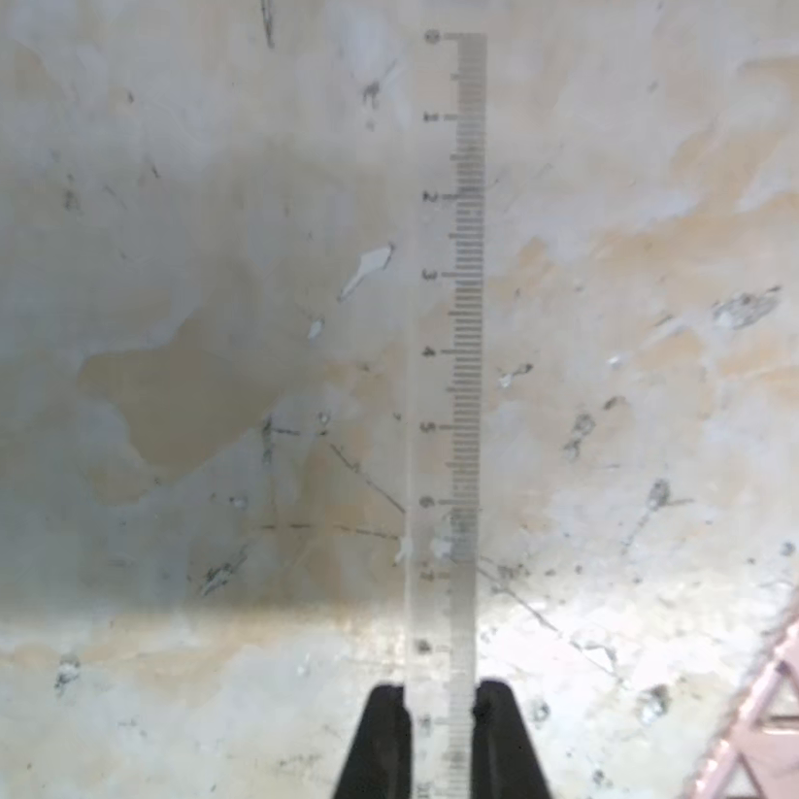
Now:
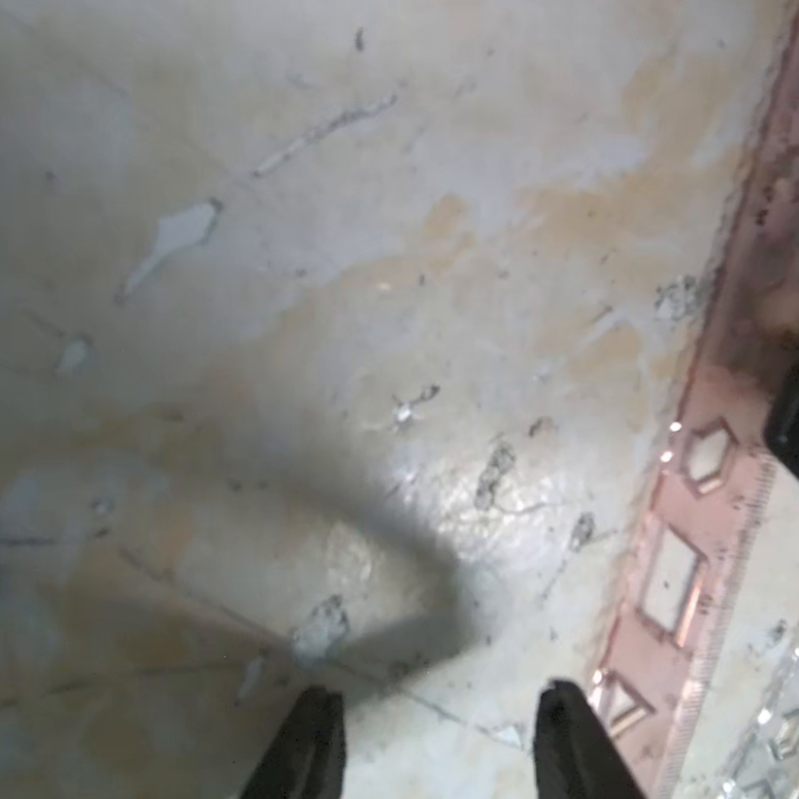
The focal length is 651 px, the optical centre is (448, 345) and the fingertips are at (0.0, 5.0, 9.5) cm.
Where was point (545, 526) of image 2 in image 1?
[624, 484]
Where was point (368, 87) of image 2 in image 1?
[481, 175]
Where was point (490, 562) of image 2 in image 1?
[577, 504]
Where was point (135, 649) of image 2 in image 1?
[336, 511]
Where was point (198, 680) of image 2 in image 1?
[371, 542]
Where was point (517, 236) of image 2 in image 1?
[589, 263]
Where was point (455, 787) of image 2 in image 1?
[554, 689]
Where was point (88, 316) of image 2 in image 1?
[323, 307]
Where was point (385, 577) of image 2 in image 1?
[496, 499]
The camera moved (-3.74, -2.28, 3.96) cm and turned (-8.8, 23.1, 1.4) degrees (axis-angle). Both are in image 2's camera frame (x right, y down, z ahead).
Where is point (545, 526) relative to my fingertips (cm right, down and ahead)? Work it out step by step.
In image 1: (624, 484)
Lens distortion: small
Corrected for the turn = (624, 484) rotated by (8.8, -23.1, -1.4) degrees = (358, 378)
Shift in x = 358 - 545 = -187 px
Pixels from centre = 358 - 448 = -90 px
Depth = (focal length * move right - pixels from centre * move ahead) / shift = (651 * (-3.74) - (-90) * 3.96) / (-187) = (-2434.74 - (-356.4)) / (-187) = -2078.34 / (-187) = 11.1 cm
Right of the camera: about 1.7 cm
Down from the camera: about 2.9 cm
From the fingertips = (right, down, depth) - fingertips = (1.7, 2.9, 11.1) - (0.0, 5.0, 9.5) = (1.7, -2.1, 1.6) cm
Would the fingertips close on that exact spot? no
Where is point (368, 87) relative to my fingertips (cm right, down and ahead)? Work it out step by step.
In image 1: (481, 175)
Lens distortion: small
Corrected for the turn = (481, 175) rotated by (8.8, -23.1, -1.4) degrees = (196, 48)
Shift in x = 196 - 368 = -172 px
Pixels from centre = 196 - 448 = -252 px
Depth = (focal length * move right - pixels from centre * move ahead) / shift = (651 * (-3.74) - (-252) * 3.96) / (-172) = (-2434.74 - (-997.92)) / (-172) = -1436.82 / (-172) = 8.4 cm
Right of the camera: about -1.0 cm
Down from the camera: about -3.1 cm
From the fingertips = (right, down, depth) - fingertips = (-1.0, -3.1, 8.4) - (0.0, 5.0, 9.5) = (-1.0, -8.1, -1.1) cm
Would the fingertips close on that exact spot? no
